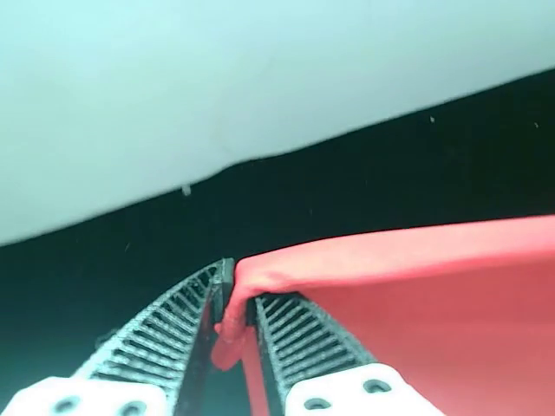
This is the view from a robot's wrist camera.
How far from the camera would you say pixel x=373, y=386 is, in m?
0.076 m

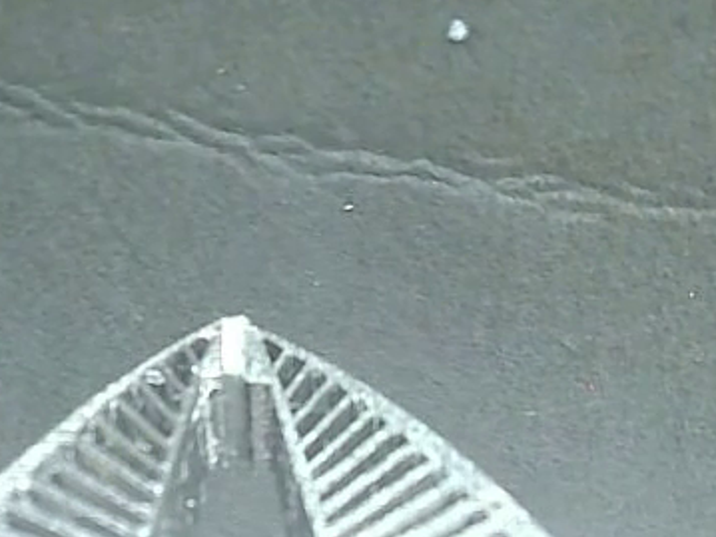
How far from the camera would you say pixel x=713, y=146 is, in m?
0.311 m

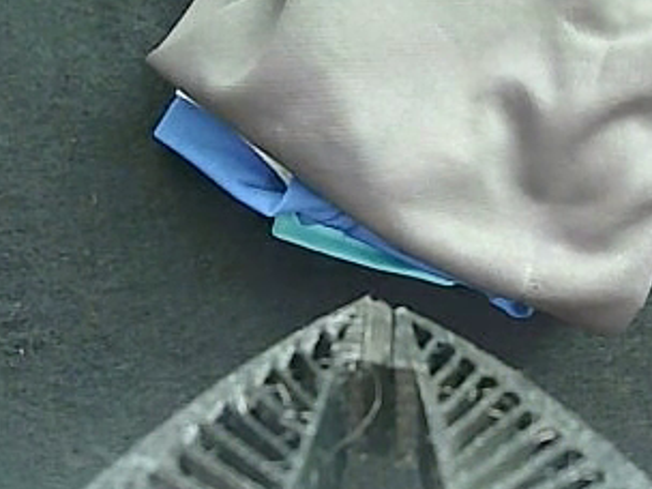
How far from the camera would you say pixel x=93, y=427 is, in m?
0.305 m

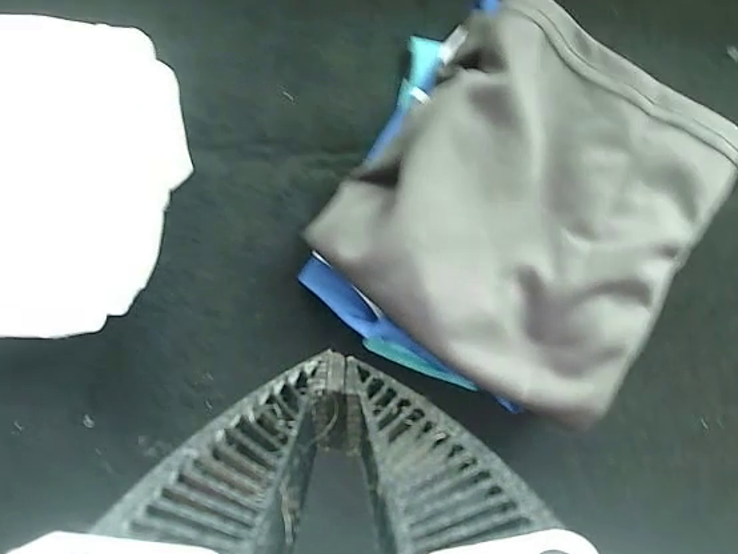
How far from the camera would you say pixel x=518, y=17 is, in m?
0.293 m

